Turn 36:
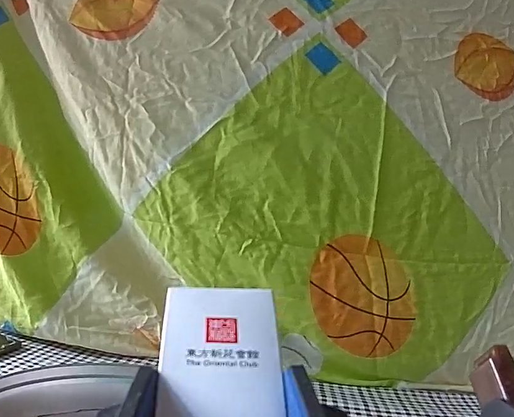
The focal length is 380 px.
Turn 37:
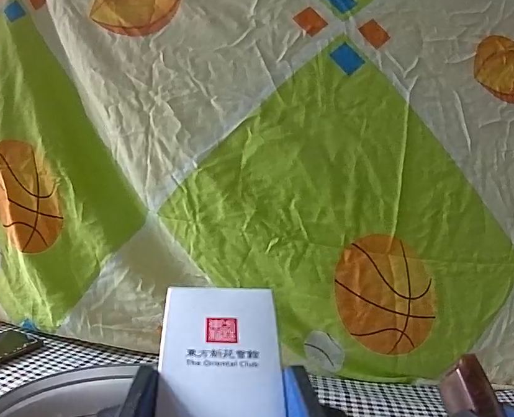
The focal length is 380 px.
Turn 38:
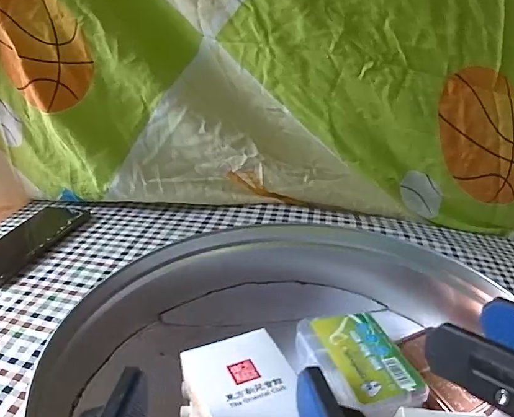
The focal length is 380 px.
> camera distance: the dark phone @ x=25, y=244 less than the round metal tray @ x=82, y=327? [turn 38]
No.
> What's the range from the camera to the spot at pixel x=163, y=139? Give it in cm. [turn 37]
47.1 cm.
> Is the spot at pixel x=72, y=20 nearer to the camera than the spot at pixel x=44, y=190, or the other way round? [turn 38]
The spot at pixel x=72, y=20.
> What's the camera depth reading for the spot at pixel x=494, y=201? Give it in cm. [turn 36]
46.9 cm.
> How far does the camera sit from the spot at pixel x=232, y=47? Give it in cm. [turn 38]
37.1 cm.
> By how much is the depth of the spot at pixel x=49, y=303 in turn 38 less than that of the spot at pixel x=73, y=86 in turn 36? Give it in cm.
20.6 cm.
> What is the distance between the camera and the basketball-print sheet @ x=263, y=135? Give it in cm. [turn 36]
46.6 cm.
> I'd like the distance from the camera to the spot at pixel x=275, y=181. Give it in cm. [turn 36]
46.5 cm.
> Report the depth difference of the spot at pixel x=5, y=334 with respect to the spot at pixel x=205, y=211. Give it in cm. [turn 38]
-21.7 cm.
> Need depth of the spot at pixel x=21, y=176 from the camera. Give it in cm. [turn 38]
43.5 cm.
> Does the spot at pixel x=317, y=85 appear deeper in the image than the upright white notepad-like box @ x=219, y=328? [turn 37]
Yes.
